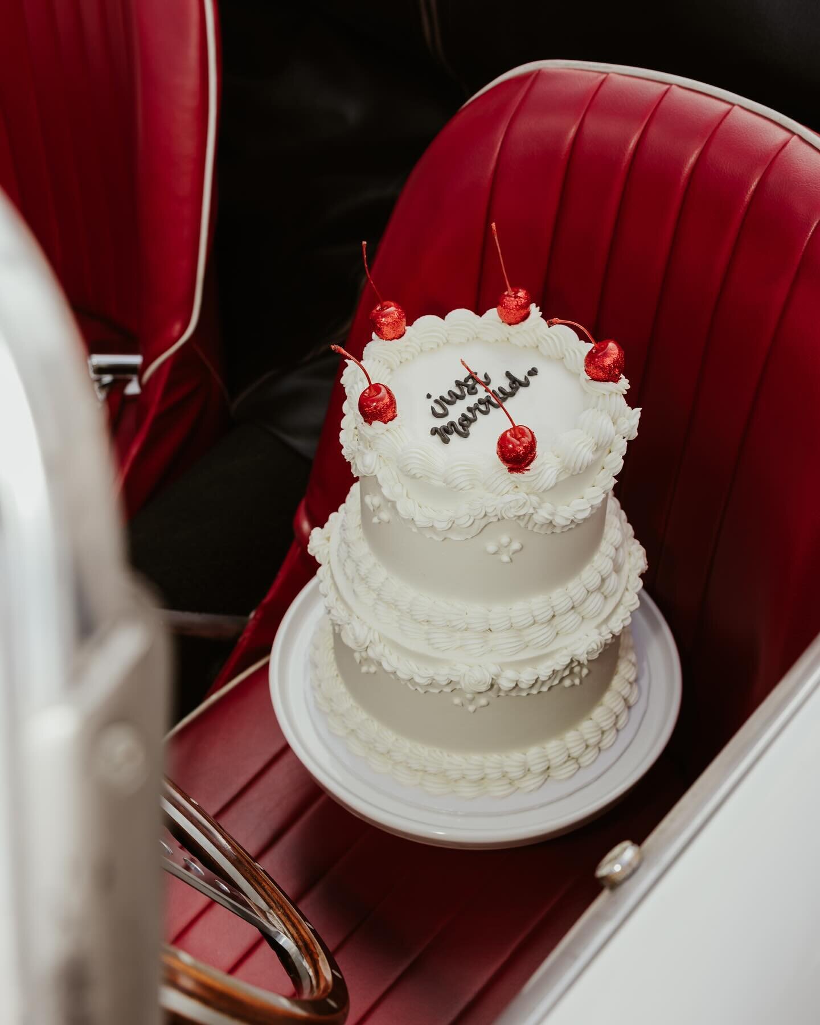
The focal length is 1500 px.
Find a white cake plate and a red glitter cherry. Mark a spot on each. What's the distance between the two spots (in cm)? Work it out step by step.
White cake plate: at (485, 809), depth ≈ 92.4 cm
Red glitter cherry: at (512, 438), depth ≈ 81.5 cm
Gap across the image ≈ 22.3 cm
Depth gap = 92.4 − 81.5 = 10.9 cm
Distance = √(gap across the image² + depth gap²) = √(22.3² + 10.9²) = 24.8 cm
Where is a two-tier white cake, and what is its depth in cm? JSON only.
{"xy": [479, 565], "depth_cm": 85.3}
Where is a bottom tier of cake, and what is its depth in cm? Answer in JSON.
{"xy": [480, 736], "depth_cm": 92.7}
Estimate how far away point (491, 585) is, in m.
0.863
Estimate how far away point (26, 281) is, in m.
0.453
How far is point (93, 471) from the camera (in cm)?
45.2
